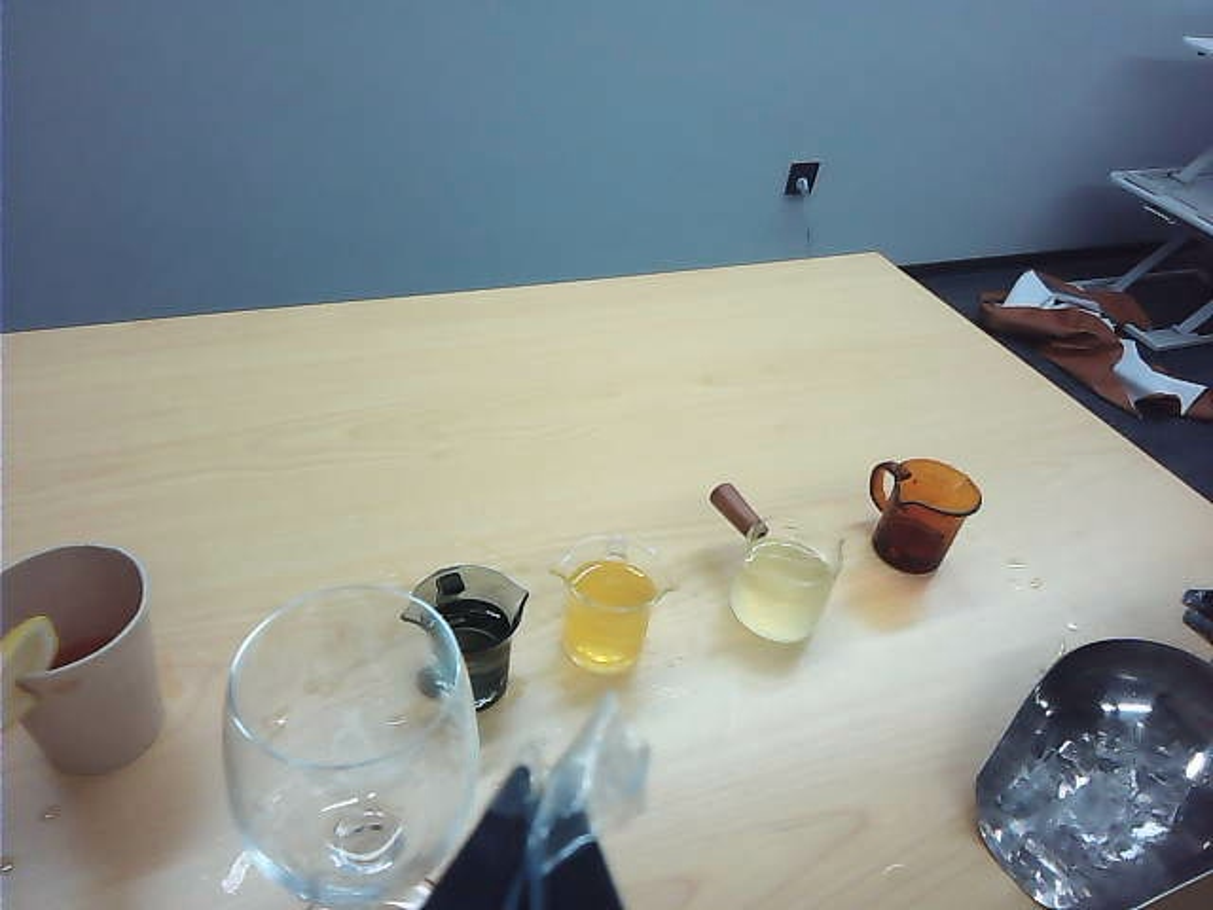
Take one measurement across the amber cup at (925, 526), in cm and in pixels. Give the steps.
True span ≈ 8.0 cm
Endpoints: (925, 459), (925, 573)
Span in the image = 573 − 459 = 114 px
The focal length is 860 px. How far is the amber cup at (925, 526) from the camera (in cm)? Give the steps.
Depth = focal length × true span / span in the image = 860 × 8.0 / 114 = 60.4 cm
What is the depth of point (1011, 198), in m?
2.75
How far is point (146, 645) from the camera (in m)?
0.40
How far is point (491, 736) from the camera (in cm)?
46.3
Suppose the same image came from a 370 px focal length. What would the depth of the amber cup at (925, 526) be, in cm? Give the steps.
Depth = focal length × true span / span in the image = 370 × 8.0 / 114 = 26.0 cm
